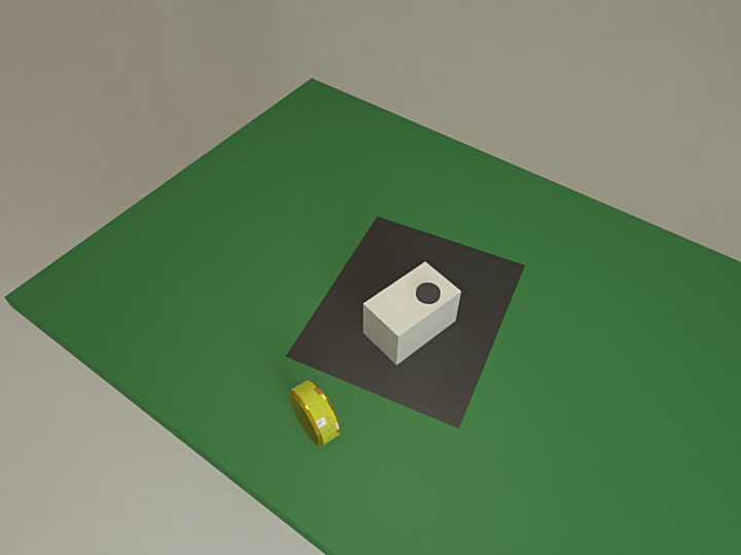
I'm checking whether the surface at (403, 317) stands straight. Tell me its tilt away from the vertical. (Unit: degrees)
Approximately 90 degrees
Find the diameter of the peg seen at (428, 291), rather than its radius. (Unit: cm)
Approximately 4 cm
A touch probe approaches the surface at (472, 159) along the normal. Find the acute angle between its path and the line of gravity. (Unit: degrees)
Approximately 0 degrees
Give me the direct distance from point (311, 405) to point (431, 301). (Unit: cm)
Approximately 24 cm
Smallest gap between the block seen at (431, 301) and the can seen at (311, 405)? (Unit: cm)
Approximately 13 cm
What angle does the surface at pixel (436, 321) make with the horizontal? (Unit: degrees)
Approximately 90 degrees
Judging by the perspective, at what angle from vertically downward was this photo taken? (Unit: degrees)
Approximately 40 degrees
